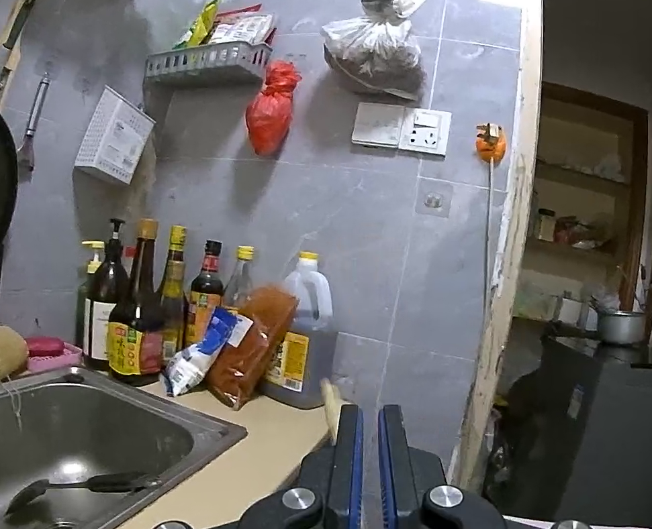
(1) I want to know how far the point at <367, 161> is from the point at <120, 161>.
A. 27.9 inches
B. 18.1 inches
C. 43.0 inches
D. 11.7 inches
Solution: B.
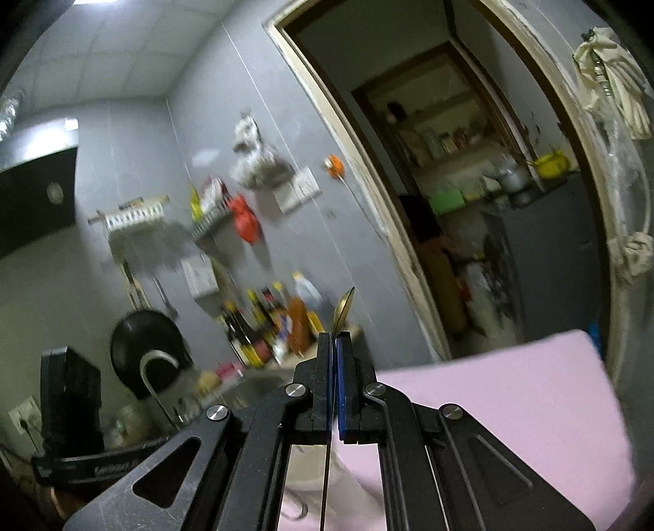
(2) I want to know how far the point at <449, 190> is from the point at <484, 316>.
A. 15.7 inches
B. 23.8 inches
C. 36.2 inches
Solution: C.
